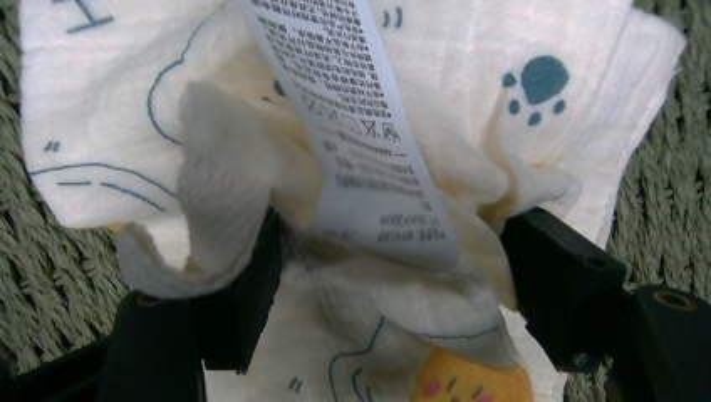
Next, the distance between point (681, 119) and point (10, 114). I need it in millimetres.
Roughly 189 millimetres in a straight line.
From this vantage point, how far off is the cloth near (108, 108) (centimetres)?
Its depth is about 8.2 centimetres.
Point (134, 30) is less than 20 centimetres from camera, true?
yes
